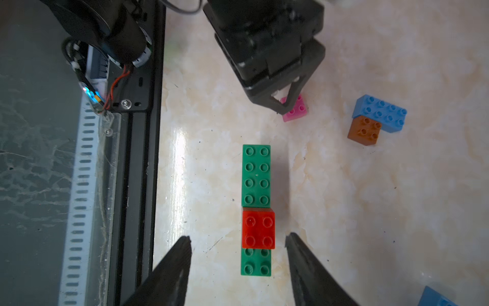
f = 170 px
What's the actual width across the red brick near [258, 229]? -> 31 mm
At what distance from the camera does the red brick near [258, 229] appear? -> 162 mm
